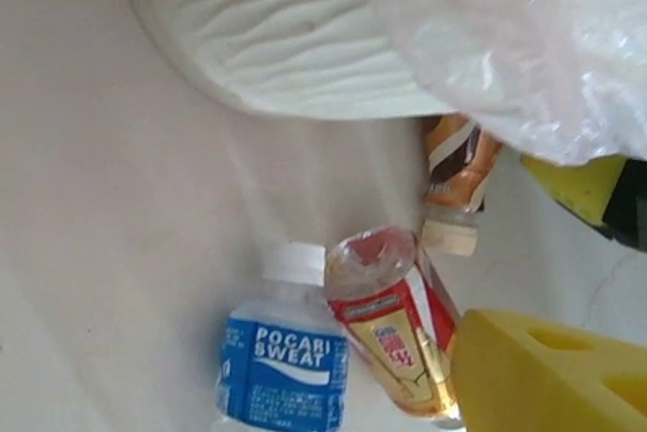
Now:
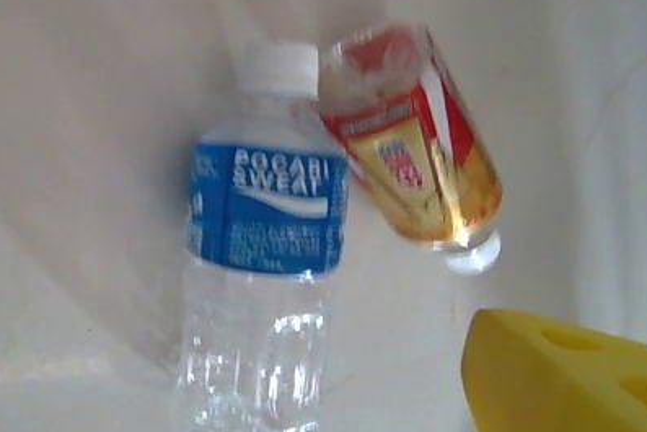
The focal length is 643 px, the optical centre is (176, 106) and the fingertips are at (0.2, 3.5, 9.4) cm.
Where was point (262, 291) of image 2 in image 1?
out of view
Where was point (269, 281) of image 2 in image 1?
out of view
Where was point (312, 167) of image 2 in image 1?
[316, 345]
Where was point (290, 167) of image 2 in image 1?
[300, 343]
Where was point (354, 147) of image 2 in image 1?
[355, 329]
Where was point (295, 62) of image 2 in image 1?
[305, 258]
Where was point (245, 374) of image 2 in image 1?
out of view
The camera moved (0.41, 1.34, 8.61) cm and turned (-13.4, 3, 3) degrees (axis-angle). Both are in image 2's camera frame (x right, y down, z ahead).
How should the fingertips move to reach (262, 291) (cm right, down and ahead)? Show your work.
In image 1: out of view, so can't triangulate
Estimated depth ~ 23.7 cm
Right of the camera = (x - centre x) * depth / focal length = (262 - 176) * 23.7 / 643 = 3.2 cm
Down from the camera = (y - centre y) * depth / focal length = (291 - 106) * 23.7 / 643 = 6.8 cm
Offset = (right, down, depth) - fingertips = (3.2, 6.8, 23.7) - (0.2, 3.5, 9.4) = (3.0, 3.3, 14.3) cm
Would closing now pinch that exact spot? no
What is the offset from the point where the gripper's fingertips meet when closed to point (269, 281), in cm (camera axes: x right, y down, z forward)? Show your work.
In image 1: out of view, so can't triangulate
Estimated depth ~ 23.6 cm
Right of the camera = (x - centre x) * depth / focal length = (269 - 176) * 23.6 / 643 = 3.4 cm
Down from the camera = (y - centre y) * depth / focal length = (281 - 106) * 23.6 / 643 = 6.4 cm
Offset = (right, down, depth) - fingertips = (3.4, 6.4, 23.6) - (0.2, 3.5, 9.4) = (3.2, 2.9, 14.2) cm
Would closing now pinch that exact spot? no
